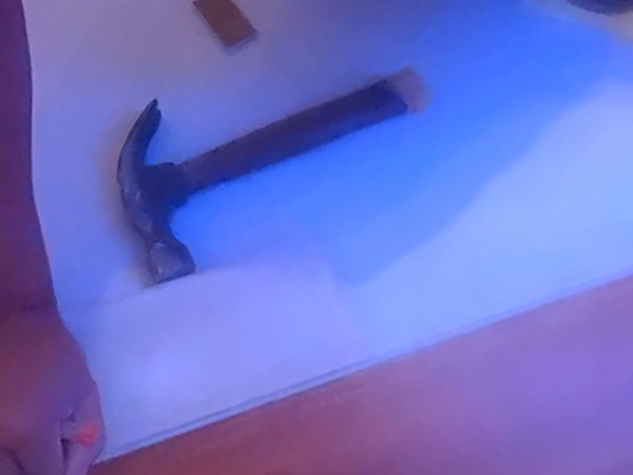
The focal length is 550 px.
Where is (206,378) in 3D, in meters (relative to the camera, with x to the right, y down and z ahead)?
(-0.081, 0.102, 0.403)

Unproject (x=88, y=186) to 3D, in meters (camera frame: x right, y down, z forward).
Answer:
(-0.200, -0.044, 0.461)

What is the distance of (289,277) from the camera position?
0.441m

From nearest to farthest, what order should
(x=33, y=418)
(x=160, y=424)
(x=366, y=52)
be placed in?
(x=33, y=418)
(x=160, y=424)
(x=366, y=52)

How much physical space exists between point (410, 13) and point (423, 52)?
2.52 inches

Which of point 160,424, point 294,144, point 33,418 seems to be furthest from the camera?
point 294,144

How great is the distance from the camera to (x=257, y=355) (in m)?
0.415

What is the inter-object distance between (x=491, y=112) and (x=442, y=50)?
0.082 meters

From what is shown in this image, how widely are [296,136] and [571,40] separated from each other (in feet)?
0.979

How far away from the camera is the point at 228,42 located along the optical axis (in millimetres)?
527

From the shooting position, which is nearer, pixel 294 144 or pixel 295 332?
pixel 295 332

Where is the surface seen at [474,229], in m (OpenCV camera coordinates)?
(0.131, -0.008, 0.489)

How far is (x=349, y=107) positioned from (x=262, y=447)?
0.292 metres

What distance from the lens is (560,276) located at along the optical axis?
494mm

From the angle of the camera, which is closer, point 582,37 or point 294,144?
point 294,144

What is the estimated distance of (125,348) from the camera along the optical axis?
0.396 metres

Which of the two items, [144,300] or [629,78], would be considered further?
[629,78]

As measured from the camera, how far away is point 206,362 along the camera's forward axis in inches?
16.02

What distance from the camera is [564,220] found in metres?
0.513

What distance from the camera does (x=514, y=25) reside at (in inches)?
22.70

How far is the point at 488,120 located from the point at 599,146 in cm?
10.6

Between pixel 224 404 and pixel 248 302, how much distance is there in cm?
7.6

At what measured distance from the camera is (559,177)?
20.57 inches
